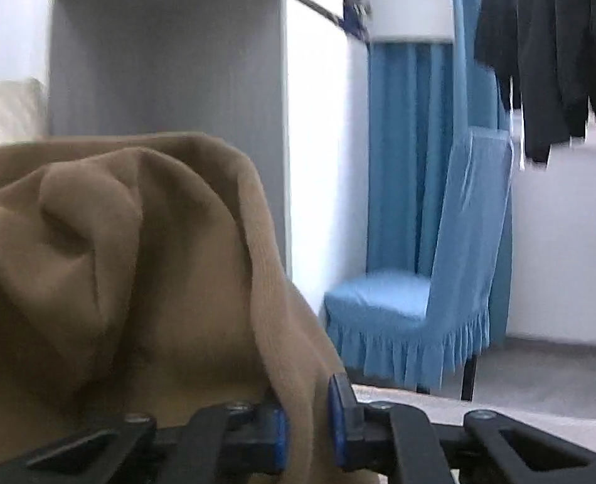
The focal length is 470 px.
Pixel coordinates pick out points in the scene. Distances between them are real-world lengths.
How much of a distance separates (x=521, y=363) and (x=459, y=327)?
741 mm

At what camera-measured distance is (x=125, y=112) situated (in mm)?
1469

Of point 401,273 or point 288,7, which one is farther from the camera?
point 401,273

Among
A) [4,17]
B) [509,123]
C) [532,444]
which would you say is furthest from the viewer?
[509,123]

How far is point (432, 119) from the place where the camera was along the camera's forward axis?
2093 mm

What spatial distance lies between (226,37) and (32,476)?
1509mm

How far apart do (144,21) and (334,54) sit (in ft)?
2.338

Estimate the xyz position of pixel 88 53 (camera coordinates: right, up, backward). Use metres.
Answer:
(-0.650, 0.603, -1.286)

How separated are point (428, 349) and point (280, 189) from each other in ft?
2.154

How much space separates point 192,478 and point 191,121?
155.3cm

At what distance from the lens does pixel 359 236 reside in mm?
2045

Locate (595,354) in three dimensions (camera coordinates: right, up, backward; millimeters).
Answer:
(1434, -514, -1890)

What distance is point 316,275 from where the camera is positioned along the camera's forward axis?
161.7cm

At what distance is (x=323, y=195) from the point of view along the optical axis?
1.650m

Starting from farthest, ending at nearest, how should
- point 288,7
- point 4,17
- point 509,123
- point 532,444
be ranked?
1. point 509,123
2. point 288,7
3. point 4,17
4. point 532,444

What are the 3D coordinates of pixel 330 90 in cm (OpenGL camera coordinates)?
(12.0, 56.8, -168.8)

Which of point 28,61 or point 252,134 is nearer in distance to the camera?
point 28,61

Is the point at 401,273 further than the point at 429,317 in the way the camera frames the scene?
Yes

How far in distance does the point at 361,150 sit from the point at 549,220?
921mm

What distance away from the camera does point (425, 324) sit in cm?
135.2

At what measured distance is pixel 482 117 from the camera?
1.957m

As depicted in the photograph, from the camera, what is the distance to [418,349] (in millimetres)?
1380

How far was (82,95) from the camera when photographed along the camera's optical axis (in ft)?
4.234
